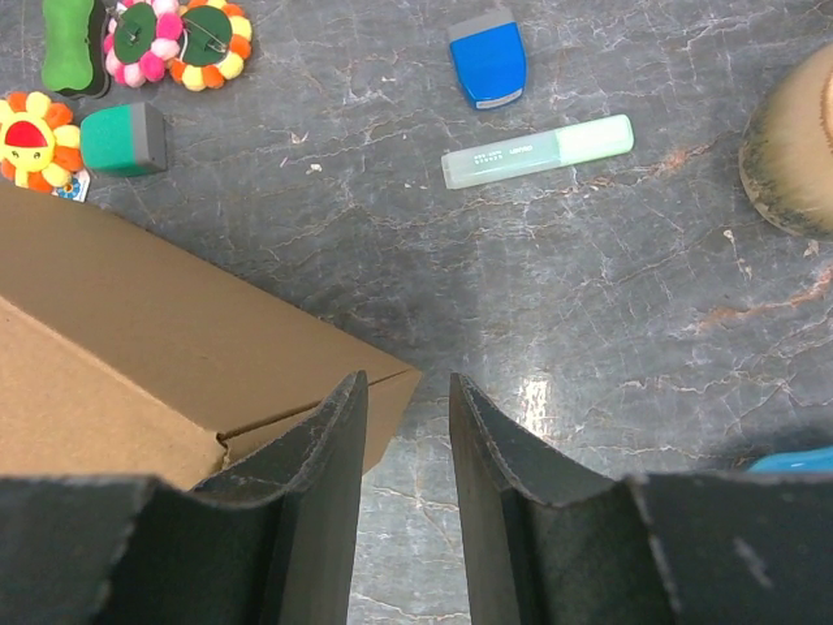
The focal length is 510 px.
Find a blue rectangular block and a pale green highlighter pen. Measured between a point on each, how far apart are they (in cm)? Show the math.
Blue rectangular block: pixel (486, 59), depth ≈ 31.2 cm
Pale green highlighter pen: pixel (536, 151), depth ≈ 31.2 cm
Offset in the image plane ≈ 6.5 cm
Depth offset = 31.2 − 31.2 = 0.0 cm
Distance = √(offset in the image plane² + depth offset²) = √(6.5² + 0.0²) = 6.5 cm
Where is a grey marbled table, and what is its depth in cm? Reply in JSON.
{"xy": [625, 300], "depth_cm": 31.6}
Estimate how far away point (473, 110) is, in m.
0.332
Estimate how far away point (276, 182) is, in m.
0.347
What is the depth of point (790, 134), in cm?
24.0
